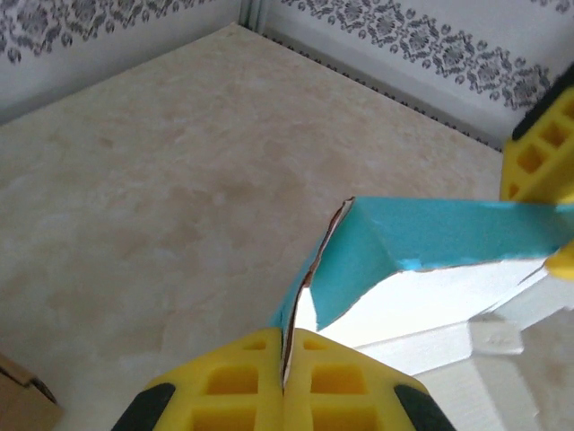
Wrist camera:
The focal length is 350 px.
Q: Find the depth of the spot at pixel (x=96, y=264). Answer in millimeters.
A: 269 millimeters
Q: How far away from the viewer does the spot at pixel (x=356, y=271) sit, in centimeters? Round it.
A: 10 centimeters
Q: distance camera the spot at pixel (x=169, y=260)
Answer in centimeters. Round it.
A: 29 centimeters
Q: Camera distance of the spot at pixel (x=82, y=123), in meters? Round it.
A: 0.36 meters
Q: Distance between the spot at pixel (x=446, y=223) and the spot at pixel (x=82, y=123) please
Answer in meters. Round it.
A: 0.38 meters
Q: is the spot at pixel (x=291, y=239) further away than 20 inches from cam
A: No
